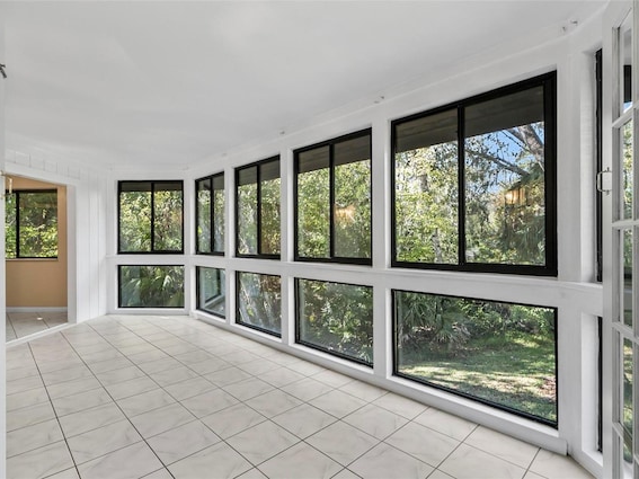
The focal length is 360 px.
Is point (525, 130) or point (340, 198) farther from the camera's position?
point (340, 198)

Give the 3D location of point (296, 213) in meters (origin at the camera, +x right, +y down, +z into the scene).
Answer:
(-0.28, -0.32, 4.38)

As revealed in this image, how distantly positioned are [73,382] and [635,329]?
4.27 m

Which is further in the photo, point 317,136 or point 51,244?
point 51,244

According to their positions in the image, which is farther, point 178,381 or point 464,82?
point 178,381

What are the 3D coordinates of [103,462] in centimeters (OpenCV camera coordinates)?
(-136, 140, 223)

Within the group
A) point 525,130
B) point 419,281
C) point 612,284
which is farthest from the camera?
point 419,281

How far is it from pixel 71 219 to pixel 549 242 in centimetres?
651

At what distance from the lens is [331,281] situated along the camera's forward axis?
12.7ft

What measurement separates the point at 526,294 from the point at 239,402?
2.41 metres

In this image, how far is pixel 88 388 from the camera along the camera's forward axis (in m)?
3.34

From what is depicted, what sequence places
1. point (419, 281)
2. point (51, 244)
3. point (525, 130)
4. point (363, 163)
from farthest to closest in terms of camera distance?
point (51, 244) → point (363, 163) → point (419, 281) → point (525, 130)

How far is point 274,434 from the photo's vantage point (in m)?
2.57

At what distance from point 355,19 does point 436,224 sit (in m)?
1.69

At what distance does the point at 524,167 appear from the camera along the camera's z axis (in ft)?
8.43

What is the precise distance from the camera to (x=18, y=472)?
211cm

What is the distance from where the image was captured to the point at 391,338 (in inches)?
132

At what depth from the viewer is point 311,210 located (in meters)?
4.21

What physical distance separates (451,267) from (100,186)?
6.08 m

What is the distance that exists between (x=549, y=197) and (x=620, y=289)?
1283 millimetres

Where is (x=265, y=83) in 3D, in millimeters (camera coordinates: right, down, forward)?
(-455, -1304, 2998)

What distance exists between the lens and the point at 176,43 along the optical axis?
7.67ft

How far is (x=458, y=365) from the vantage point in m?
3.02
